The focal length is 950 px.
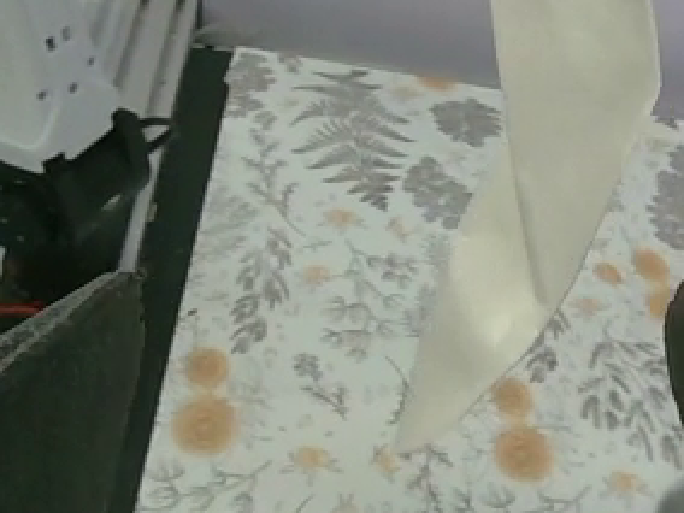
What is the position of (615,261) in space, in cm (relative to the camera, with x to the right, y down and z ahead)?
(21.3, 0.4, 72.2)

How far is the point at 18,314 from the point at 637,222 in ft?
1.529

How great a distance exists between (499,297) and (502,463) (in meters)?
0.469

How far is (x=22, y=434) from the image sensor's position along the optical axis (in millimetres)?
108

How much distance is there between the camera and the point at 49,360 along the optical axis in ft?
0.379

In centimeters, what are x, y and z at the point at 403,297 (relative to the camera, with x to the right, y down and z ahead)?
(4.5, 2.8, 67.4)

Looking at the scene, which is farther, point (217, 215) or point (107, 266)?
point (217, 215)

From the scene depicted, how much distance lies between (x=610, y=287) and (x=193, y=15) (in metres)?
0.423

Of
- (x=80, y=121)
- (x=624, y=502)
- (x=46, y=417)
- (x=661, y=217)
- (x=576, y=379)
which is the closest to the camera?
(x=46, y=417)

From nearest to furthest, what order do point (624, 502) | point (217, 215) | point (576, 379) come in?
point (624, 502) → point (576, 379) → point (217, 215)

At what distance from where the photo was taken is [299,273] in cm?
67.4

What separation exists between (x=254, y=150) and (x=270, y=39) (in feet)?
0.580

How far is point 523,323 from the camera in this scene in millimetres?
155

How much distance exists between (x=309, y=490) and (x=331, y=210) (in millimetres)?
220

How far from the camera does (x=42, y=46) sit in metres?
0.462

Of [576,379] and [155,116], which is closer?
[576,379]

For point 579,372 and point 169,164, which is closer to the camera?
point 579,372

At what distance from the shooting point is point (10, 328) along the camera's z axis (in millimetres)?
612

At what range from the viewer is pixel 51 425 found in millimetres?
116

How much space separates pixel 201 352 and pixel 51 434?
51.4 cm

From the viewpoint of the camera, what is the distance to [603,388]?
65.0 cm

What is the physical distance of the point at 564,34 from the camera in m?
0.132

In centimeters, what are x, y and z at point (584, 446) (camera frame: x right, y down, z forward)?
(16.0, 12.5, 62.0)
